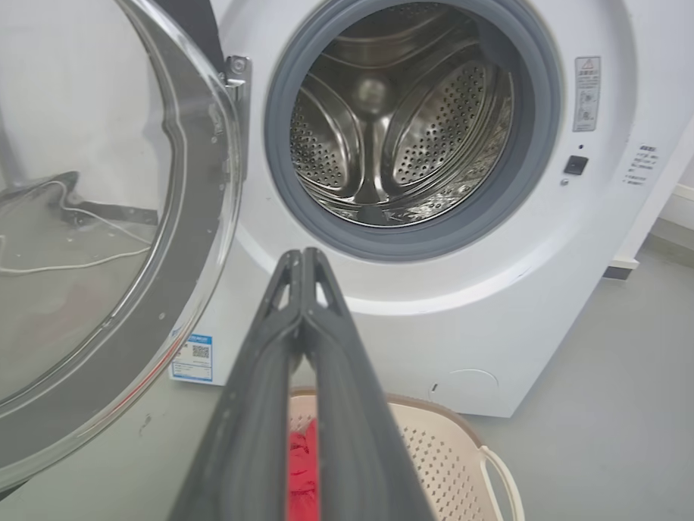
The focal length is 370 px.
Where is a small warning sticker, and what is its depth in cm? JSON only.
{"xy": [585, 63], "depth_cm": 39.1}
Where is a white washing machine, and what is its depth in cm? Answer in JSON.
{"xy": [433, 121], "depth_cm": 79.6}
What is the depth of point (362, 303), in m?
0.55
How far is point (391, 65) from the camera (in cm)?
74.2
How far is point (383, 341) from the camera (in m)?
0.57
